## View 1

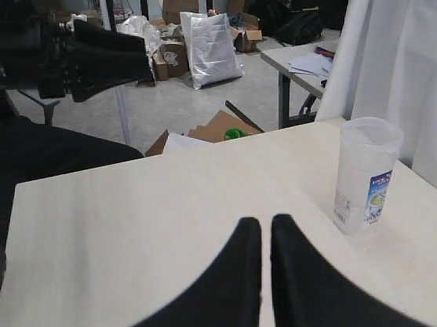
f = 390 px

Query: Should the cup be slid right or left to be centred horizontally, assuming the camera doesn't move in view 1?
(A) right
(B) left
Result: (B)
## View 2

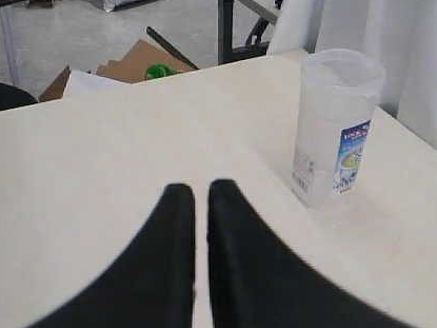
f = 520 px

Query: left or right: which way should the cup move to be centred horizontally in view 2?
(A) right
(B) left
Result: (B)
